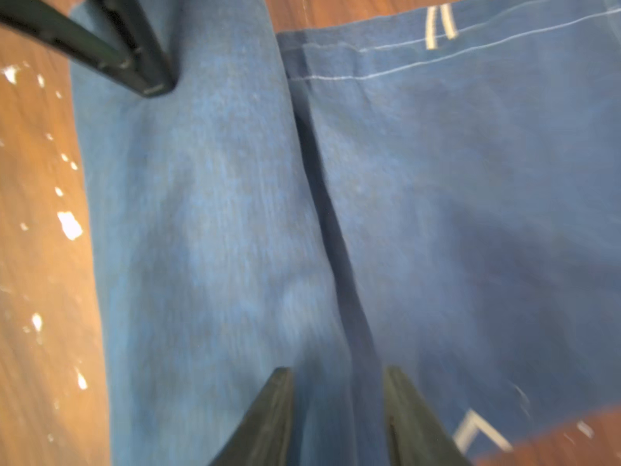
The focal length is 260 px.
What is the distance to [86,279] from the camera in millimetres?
142

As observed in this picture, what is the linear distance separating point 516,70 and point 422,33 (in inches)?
2.47

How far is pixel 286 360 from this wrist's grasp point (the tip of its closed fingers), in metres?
0.02

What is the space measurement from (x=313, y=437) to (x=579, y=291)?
16.9cm

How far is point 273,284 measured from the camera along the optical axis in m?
0.11

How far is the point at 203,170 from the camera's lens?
113 mm

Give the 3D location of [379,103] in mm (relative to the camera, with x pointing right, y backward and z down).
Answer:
(41, -153, -71)

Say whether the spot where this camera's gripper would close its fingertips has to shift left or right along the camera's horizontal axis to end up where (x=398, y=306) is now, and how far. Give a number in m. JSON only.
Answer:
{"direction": "right", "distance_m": 0.039}

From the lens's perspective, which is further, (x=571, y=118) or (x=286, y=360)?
(x=571, y=118)

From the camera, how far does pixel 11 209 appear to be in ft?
0.47

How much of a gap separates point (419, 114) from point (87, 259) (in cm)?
20.0

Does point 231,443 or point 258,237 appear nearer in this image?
point 231,443

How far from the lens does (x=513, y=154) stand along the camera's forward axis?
152 mm

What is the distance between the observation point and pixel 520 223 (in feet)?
0.48

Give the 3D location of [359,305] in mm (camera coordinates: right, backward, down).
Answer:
(27, -139, 36)

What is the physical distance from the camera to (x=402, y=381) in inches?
3.21

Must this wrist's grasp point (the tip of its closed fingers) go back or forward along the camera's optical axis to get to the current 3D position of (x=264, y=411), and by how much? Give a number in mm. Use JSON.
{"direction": "back", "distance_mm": 23}

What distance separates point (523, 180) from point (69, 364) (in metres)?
0.27

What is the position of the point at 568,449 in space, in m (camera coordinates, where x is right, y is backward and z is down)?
(0.145, -0.140, 0.114)

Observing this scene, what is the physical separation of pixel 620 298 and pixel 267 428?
8.10 inches

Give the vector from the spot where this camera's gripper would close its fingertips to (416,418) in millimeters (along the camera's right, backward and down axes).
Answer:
(19, 27, -6)

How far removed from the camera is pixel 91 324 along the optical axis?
140mm

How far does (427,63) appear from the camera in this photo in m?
0.16

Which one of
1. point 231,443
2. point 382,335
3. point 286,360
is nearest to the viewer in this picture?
point 231,443

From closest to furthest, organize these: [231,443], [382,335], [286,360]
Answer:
[231,443] < [286,360] < [382,335]

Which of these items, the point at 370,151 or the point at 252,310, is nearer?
the point at 252,310

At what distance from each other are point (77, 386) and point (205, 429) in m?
0.09
